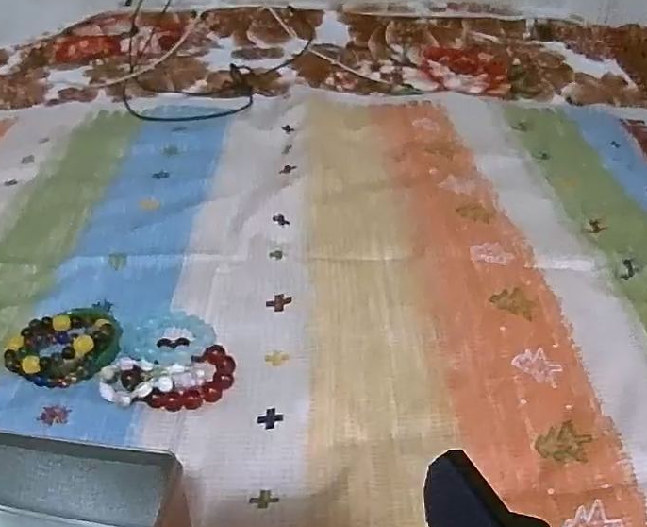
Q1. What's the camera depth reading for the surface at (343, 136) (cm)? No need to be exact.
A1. Roughly 71 cm.

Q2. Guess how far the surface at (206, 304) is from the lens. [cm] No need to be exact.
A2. Roughly 44 cm.

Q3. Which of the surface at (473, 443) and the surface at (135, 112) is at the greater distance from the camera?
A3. The surface at (135, 112).

